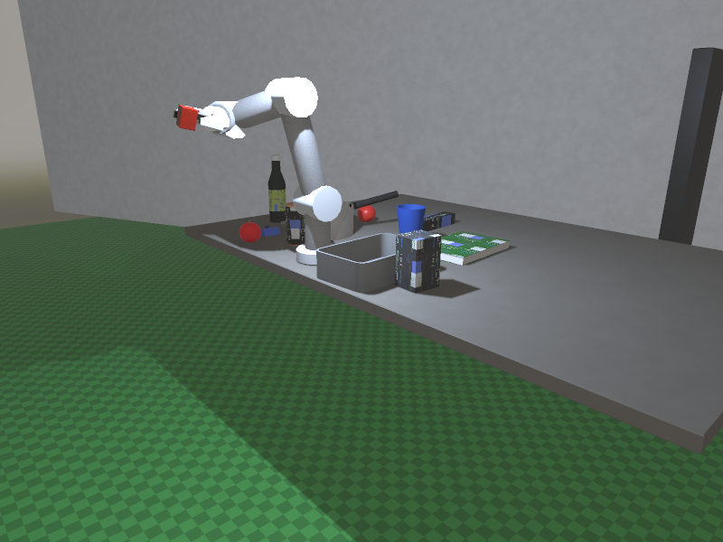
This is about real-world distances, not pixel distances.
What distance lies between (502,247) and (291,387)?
1.09 m

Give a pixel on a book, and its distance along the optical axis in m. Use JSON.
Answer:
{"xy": [470, 247], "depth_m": 1.470}

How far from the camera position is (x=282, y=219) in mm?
1862

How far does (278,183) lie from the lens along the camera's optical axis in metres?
1.82

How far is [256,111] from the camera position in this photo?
126.9 centimetres

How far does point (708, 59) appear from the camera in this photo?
7.321 ft

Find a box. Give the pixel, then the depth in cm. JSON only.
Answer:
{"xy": [417, 260], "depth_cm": 115.6}

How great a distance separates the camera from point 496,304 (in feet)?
3.65

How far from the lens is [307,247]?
4.561 feet

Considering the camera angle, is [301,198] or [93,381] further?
[93,381]

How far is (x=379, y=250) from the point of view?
1429mm

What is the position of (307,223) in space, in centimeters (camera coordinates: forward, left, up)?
(136.9, 14.0, 12.4)

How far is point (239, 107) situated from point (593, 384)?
3.261ft

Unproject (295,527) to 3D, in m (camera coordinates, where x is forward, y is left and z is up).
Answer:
(1.449, 0.181, -0.708)

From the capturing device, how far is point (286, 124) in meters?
1.26

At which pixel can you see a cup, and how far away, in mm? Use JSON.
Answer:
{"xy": [410, 217], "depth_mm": 1527}

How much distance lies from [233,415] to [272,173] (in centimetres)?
90.5

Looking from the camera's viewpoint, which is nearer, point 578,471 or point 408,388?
point 578,471

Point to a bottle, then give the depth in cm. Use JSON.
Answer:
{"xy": [276, 191], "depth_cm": 182.7}

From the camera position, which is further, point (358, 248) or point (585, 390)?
point (358, 248)

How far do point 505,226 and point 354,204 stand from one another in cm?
53.8
